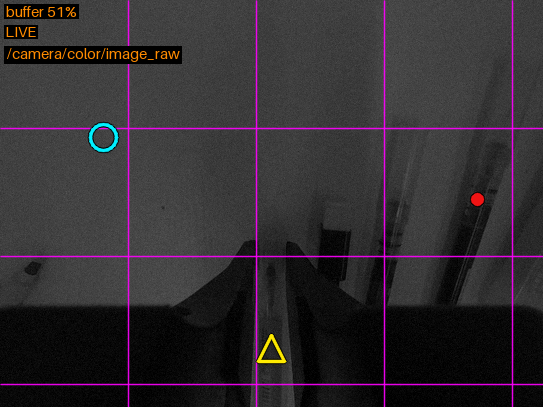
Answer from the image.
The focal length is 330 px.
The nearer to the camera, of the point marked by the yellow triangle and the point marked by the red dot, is the point marked by the red dot.
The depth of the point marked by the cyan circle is 15.3 cm.
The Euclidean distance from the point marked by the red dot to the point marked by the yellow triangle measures 11.3 cm.
